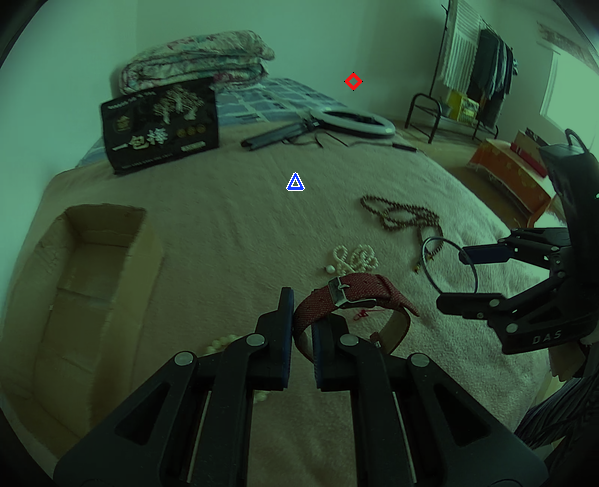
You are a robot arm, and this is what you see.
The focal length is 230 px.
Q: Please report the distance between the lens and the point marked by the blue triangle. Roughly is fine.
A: ~36 cm
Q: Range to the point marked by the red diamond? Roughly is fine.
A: ~150 cm
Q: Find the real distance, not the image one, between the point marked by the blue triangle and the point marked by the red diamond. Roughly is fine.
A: ~168 cm
